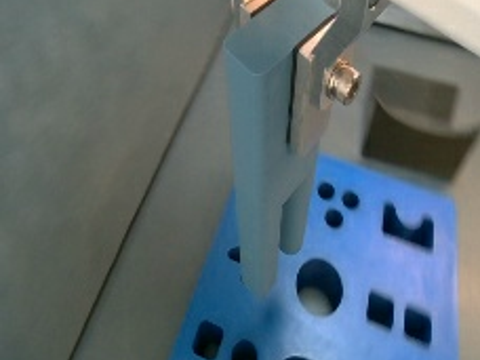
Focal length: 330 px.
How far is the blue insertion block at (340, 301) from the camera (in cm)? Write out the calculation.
Actual size ≈ 23.8 cm
Opposite edges: (192, 301), (455, 301)
Size in the image = 455 − 192 = 263 px
Distance = focal length × actual size / size in the image = 330 × 23.8 / 263 = 29.9 cm
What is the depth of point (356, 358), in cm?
27.3
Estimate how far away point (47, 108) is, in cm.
33.1
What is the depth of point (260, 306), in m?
0.29
